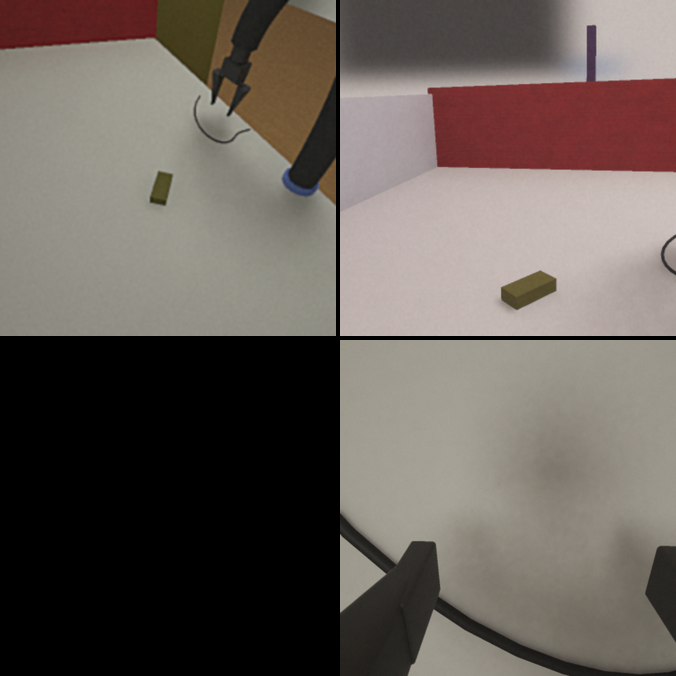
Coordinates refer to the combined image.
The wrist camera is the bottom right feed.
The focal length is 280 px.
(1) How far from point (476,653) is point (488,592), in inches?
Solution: 1.7 inches.
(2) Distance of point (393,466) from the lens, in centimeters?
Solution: 12.6 centimeters.
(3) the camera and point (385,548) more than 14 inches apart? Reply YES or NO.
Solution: NO.
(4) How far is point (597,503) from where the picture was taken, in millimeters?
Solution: 121 millimeters.
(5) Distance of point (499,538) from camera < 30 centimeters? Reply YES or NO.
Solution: YES.
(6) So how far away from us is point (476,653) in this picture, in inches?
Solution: 6.4 inches.
